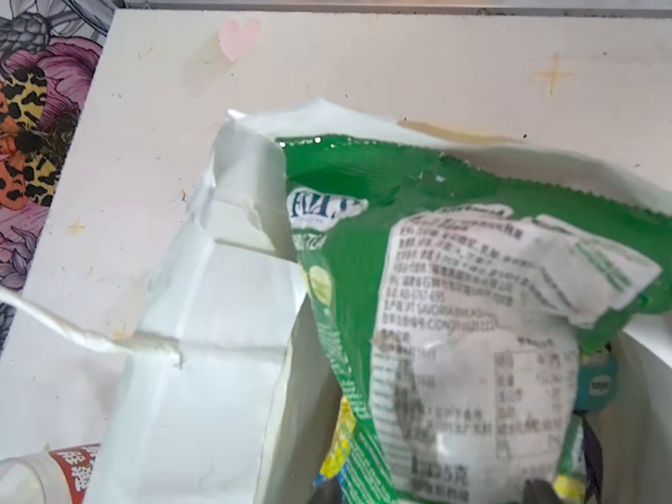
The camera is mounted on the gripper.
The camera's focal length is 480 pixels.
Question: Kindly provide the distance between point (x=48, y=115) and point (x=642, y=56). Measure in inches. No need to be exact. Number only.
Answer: 26

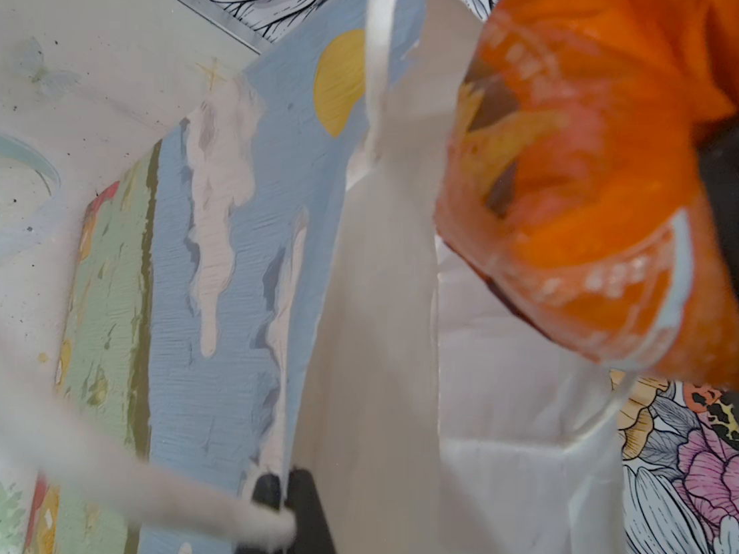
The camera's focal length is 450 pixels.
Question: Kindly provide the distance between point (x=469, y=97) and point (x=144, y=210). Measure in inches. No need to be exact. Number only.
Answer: 6

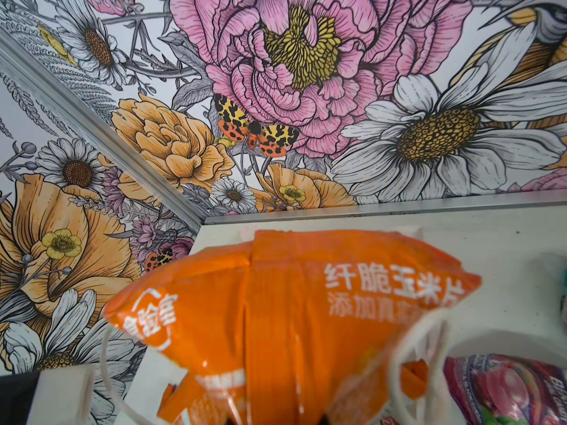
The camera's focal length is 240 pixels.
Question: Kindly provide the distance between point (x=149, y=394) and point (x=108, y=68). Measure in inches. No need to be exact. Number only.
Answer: 23

